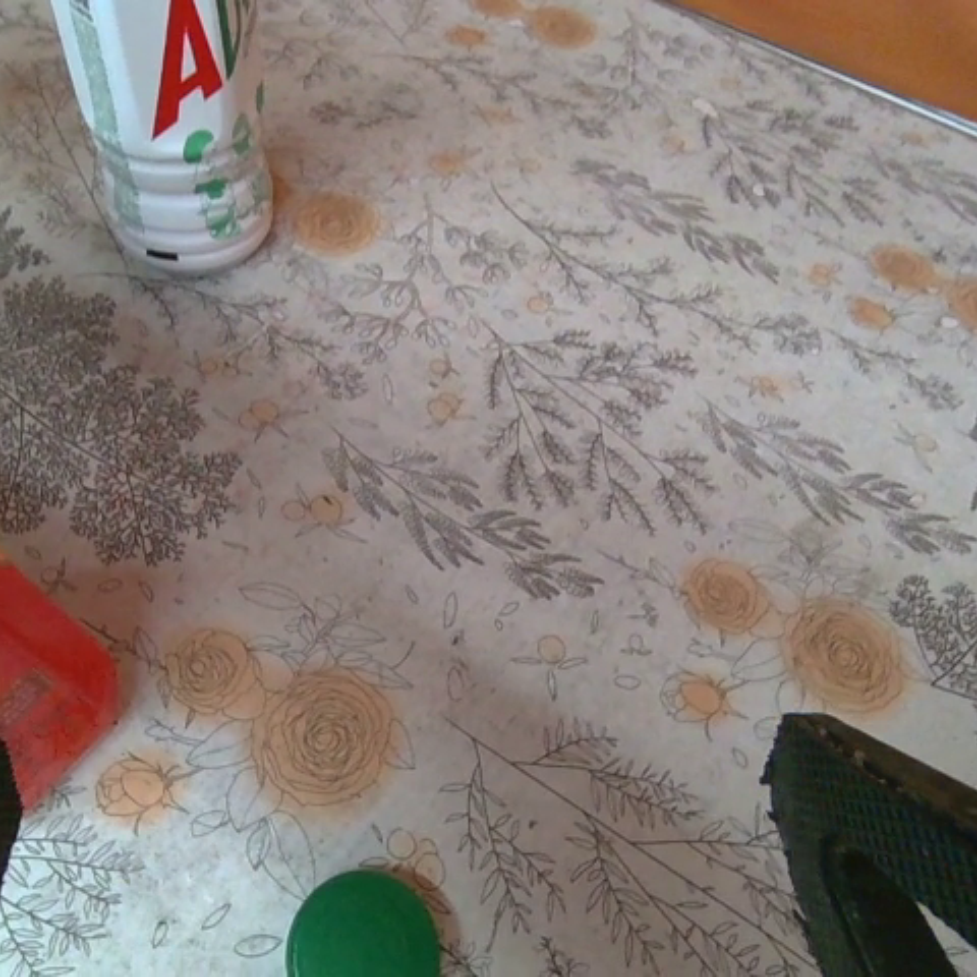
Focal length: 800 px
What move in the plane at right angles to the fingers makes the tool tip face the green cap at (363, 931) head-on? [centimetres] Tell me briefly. The offset is 0.6cm to the left and 12.1cm down.
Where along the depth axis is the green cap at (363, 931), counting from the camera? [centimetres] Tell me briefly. I'd estimate 20.4cm.
